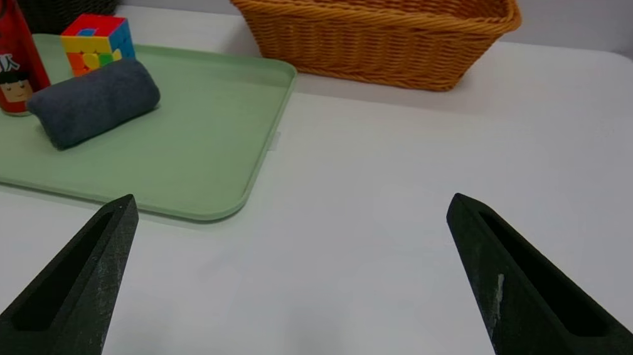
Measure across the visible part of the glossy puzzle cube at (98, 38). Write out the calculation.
Real size ≈ 7.4 cm
Edges: (64, 50), (129, 29)
Size in pixels = √((129 − 64)² + (50 − 29)²) = 68 px
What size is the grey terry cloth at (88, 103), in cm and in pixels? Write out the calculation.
Real size ≈ 11.2 cm
Edges: (42, 124), (150, 76)
Size in pixels = √((150 − 42)² + (124 − 76)²) = 118 px
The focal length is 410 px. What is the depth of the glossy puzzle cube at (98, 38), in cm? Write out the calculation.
Depth = focal length × real size / size in pixels = 410 × 7.4 / 68 = 44.6 cm
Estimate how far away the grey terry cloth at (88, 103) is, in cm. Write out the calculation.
Depth = focal length × real size / size in pixels = 410 × 11.2 / 118 = 38.9 cm
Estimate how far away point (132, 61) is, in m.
0.405
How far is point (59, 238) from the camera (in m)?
0.309
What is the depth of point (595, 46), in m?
0.515
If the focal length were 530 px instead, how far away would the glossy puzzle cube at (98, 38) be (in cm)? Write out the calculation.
Depth = focal length × real size / size in pixels = 530 × 7.4 / 68 = 57.7 cm
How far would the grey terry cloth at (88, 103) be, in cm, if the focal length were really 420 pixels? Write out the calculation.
Depth = focal length × real size / size in pixels = 420 × 11.2 / 118 = 39.9 cm
